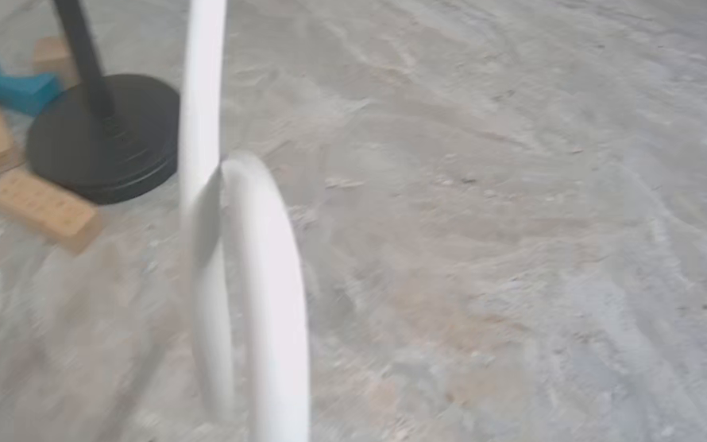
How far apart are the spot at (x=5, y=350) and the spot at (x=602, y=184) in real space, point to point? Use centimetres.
Somewhere around 35.6 cm.
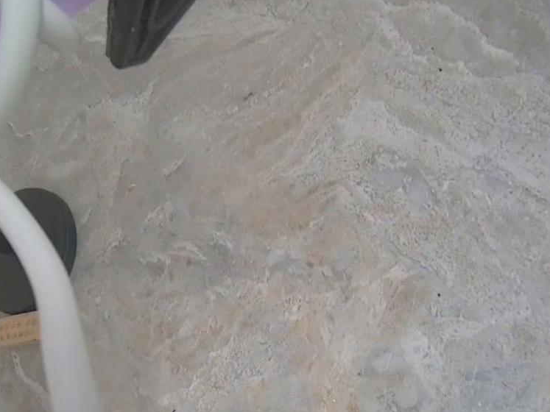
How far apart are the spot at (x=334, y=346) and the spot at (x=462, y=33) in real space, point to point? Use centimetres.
Somewhere around 21.2 cm.
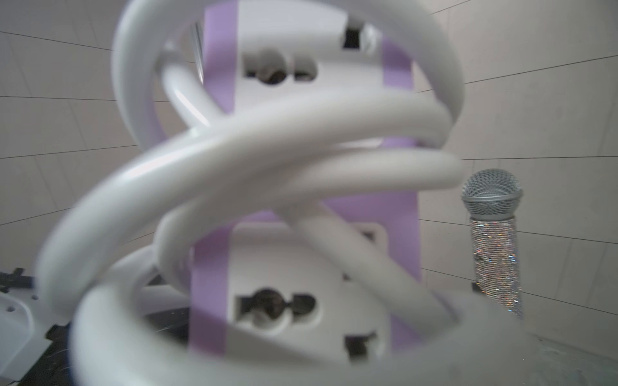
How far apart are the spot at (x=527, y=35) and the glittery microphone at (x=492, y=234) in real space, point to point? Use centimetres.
Somewhere around 34.1 cm.
